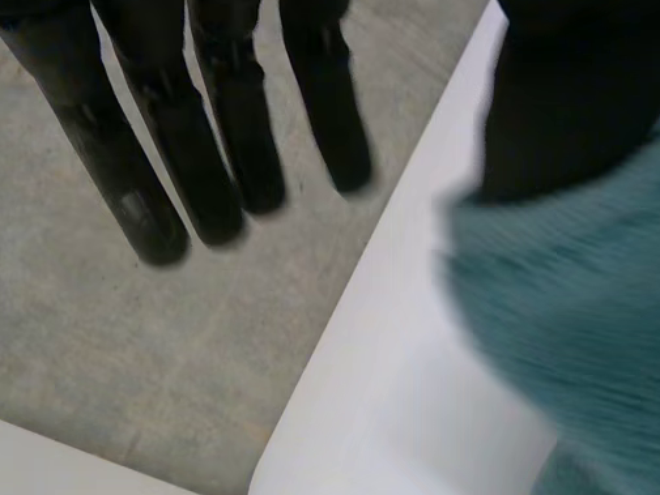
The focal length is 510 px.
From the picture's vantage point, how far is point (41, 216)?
1.648 feet

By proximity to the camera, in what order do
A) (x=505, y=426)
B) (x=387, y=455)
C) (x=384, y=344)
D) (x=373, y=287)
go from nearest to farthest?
(x=505, y=426)
(x=387, y=455)
(x=384, y=344)
(x=373, y=287)

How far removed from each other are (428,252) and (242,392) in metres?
0.264

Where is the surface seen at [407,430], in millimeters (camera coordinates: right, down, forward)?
(54, 128, 355)

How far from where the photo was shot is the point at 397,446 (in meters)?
0.354

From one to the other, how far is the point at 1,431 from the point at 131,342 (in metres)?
0.142

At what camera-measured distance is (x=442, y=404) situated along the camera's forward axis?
0.338m

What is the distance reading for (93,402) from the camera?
52.1 cm

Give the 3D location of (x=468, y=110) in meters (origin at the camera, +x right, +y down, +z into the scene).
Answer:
(0.145, -0.144, 0.552)

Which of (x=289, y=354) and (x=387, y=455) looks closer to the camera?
(x=387, y=455)

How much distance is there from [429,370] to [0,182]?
0.441 metres

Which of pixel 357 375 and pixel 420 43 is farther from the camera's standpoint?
pixel 420 43

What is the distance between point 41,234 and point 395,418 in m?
0.388

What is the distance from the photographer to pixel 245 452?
571 millimetres

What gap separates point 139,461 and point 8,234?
0.897 feet

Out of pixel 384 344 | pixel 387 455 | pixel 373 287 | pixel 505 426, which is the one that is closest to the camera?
pixel 505 426

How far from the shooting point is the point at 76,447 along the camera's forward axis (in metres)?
0.515

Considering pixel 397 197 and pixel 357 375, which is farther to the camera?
pixel 397 197

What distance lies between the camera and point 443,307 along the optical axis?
0.404m

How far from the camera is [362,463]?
382mm

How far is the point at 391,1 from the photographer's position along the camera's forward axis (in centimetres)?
61.3

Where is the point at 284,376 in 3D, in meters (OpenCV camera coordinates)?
(-0.053, 0.149, 0.583)

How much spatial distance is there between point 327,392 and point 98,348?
244 mm
